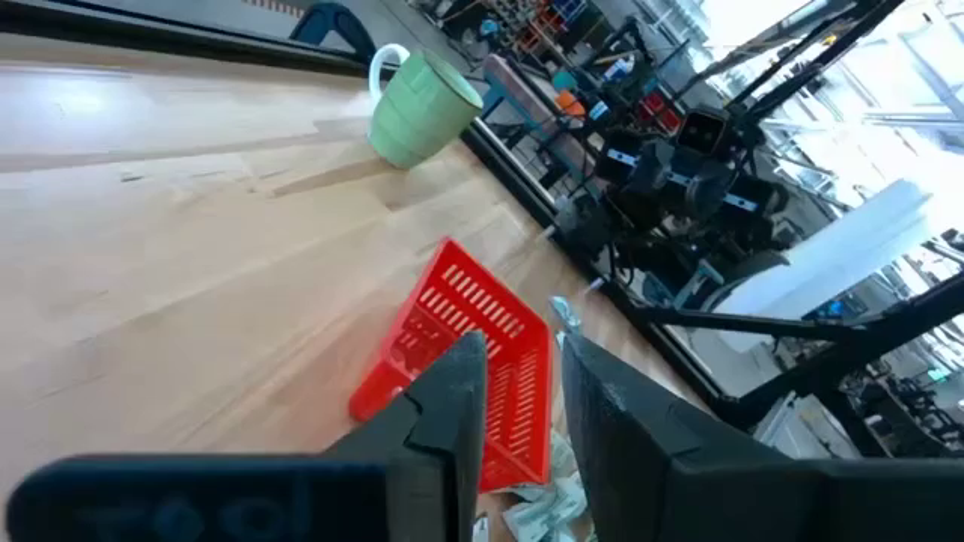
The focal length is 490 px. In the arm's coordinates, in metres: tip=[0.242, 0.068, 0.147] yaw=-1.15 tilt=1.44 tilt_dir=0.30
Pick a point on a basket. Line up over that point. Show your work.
Basket: at (520, 395)
Spot straight below the gripper: below the image
Error right in the image ≈ 0.120 m
Error up in the image ≈ 0.163 m
Image right, in the arm's axes = (cos(yaw), sin(yaw)) = (cos(-1.15), sin(-1.15)) = (0.408, -0.913)
Image up, in the arm's axes = (-sin(yaw), cos(yaw)) = (0.913, 0.408)
Move = error right * image right + error up * image up = 0.120 * (0.408, -0.913) + 0.163 * (0.913, 0.408) = (0.198, -0.043) m
New position = tip + move = (0.242, 0.068) + (0.198, -0.043) = (0.440, 0.025) m
Distance to move = sqrt(0.198^2 + (-0.043)^2) = 0.203 m
Lined up to begin with (within 0.02 m)? 0.203 >= 0.02, so no
